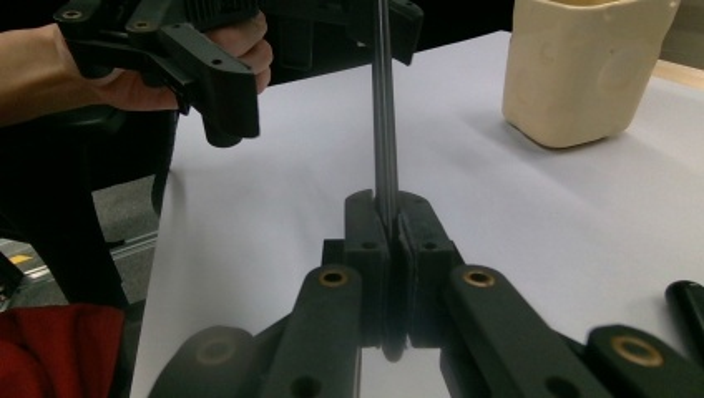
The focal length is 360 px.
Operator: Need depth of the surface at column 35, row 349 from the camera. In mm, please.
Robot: 268 millimetres
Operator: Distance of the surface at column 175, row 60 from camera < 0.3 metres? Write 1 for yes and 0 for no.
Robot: 1
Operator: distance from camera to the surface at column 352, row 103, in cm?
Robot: 42.3 centimetres
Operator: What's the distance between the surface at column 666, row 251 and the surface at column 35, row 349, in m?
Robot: 0.429 metres
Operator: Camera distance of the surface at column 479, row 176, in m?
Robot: 0.283 metres
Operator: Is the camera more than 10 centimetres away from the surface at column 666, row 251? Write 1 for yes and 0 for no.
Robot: 1
